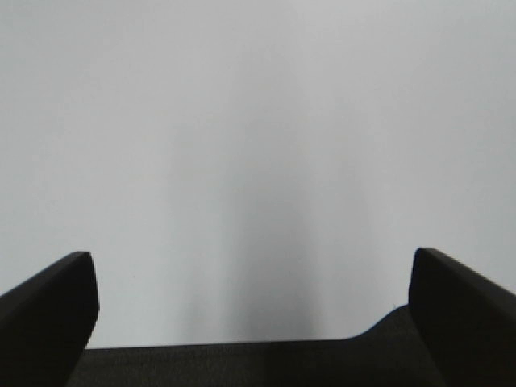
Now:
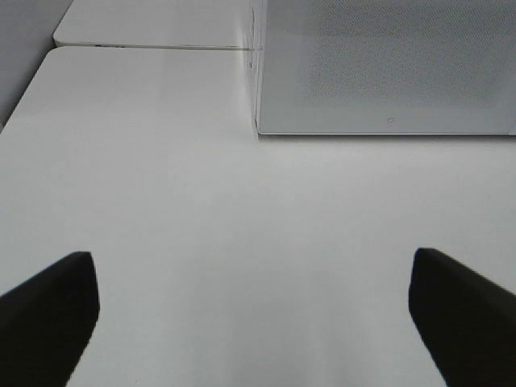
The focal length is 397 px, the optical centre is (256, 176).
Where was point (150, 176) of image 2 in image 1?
[127, 29]
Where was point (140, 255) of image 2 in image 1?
[124, 136]
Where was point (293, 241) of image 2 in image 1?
[306, 121]
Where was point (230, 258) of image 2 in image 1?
[232, 141]
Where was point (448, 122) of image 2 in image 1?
out of view
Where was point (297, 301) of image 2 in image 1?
[308, 193]
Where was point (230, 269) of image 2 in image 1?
[231, 155]
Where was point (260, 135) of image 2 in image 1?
out of view
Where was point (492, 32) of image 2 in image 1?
out of view
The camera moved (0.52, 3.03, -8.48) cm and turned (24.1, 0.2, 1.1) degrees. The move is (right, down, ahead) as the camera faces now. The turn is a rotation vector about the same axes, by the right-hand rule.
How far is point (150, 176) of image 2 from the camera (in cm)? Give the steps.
Same point in image 1: (127, 29)
Lens distortion: small
With the camera's turn undone = (127, 29) rotated by (-24.1, -0.2, -1.1) degrees = (132, 205)
Parallax in y = 205 − 176 = 29 px
Pixels from centre = 205 − 176 = 29 px
Depth = (focal length × move down − pixels from centre × move ahead) / parallax = (397 × 3.03 − 29 × (-8.48)) / 29 = (1202.91 − (-245.92)) / 29 = 1448.83 / 29 = 50.0 cm
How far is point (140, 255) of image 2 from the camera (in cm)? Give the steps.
Same point in image 1: (124, 136)
Lens distortion: small
With the camera's turn undone = (124, 136) rotated by (-24.1, -0.2, -1.1) degrees = (117, 310)
Parallax in y = 310 − 255 = 55 px
Pixels from centre = 310 − 176 = 134 px
Depth = (focal length × move down − pixels from centre × move ahead) / parallax = (397 × 3.03 − 134 × (-8.48)) / 55 = (1202.91 − (-1136.32)) / 55 = 2339.23 / 55 = 42.5 cm
